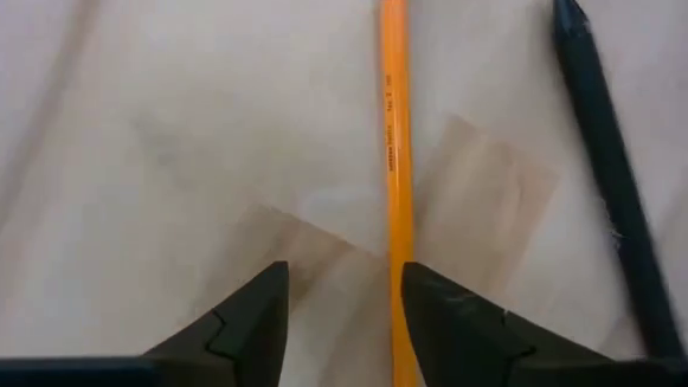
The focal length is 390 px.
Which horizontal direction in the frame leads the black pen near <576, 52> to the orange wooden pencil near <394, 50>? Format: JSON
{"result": "left"}
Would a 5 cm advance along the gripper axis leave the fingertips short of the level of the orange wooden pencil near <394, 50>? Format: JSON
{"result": false}
